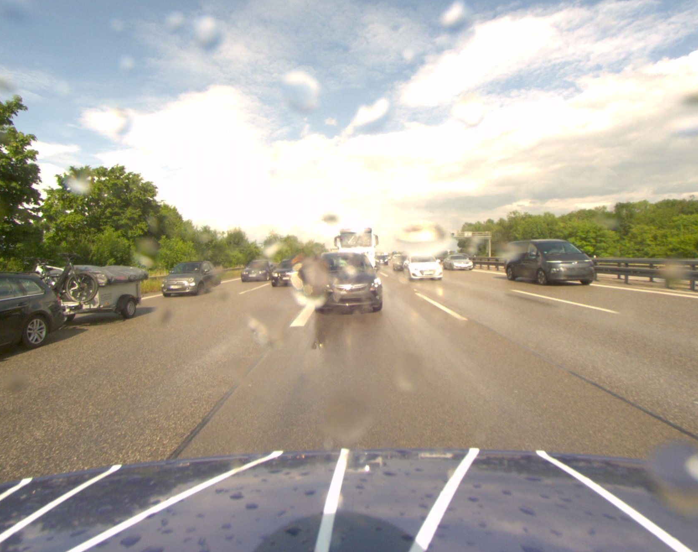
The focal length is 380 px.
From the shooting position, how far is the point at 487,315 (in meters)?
9.59

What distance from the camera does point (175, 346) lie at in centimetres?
736

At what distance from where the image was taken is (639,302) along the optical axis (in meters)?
11.0

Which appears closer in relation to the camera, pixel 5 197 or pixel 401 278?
pixel 5 197

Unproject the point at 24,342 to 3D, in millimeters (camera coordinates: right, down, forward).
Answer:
(-5713, 1151, 6712)

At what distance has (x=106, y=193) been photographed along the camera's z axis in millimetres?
28819

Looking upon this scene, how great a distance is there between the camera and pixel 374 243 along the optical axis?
1020 inches

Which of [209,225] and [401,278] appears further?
[209,225]

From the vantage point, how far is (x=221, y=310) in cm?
1215

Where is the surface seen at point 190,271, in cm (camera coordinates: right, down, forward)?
(-753, -24, 1807)

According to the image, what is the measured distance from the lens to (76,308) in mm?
8626

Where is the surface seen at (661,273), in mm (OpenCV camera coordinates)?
(10945, -109, 13494)

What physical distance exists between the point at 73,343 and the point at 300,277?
12030 mm

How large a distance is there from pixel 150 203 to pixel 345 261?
95.3 ft

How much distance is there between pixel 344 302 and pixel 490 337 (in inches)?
149

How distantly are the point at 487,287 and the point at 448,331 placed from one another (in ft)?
31.3

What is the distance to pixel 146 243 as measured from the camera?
35.7m

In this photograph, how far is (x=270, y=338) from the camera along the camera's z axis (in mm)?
7778

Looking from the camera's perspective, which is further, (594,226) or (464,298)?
(594,226)

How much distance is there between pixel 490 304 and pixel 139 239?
1153 inches

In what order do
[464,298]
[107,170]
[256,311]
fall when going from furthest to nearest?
1. [107,170]
2. [464,298]
3. [256,311]

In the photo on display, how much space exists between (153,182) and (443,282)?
89.1 ft

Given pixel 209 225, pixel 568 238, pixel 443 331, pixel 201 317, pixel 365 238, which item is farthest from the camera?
pixel 568 238
